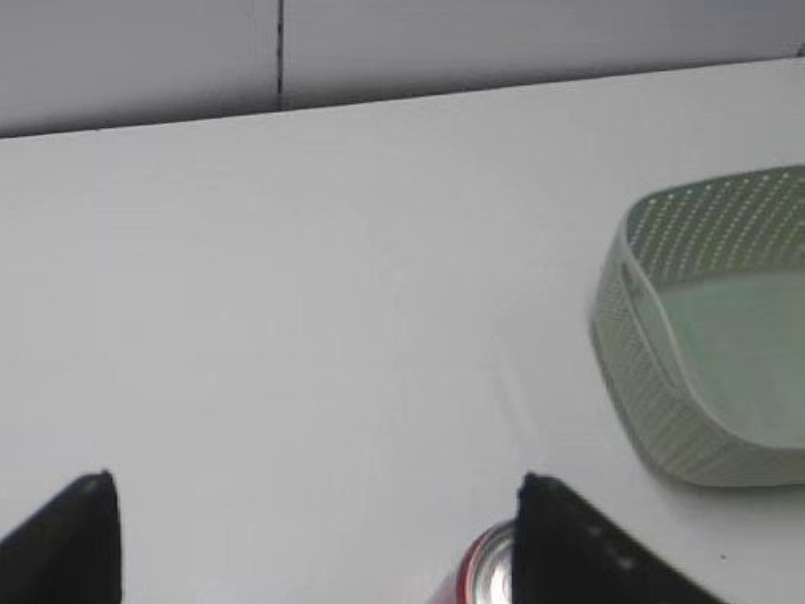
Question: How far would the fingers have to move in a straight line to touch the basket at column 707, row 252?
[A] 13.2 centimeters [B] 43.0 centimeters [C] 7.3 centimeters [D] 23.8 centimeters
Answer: [B] 43.0 centimeters

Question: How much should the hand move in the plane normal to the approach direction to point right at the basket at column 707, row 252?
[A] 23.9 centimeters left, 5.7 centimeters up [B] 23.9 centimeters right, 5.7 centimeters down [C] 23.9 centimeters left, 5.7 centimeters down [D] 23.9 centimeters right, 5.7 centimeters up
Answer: [B] 23.9 centimeters right, 5.7 centimeters down

